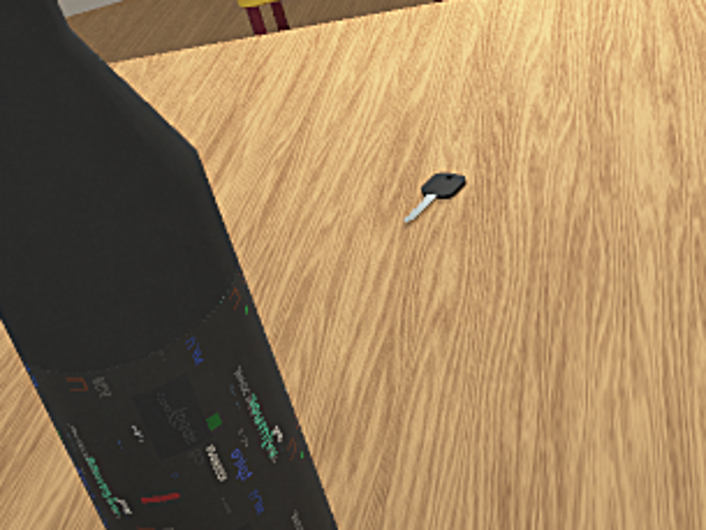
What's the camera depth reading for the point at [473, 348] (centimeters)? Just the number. 51.5
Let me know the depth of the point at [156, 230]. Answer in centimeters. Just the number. 29.5
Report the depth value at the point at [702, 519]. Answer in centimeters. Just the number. 41.4
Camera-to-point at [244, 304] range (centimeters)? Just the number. 33.6
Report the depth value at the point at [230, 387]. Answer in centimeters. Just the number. 33.0
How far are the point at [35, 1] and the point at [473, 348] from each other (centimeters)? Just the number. 29.6
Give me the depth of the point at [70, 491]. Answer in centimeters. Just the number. 49.8
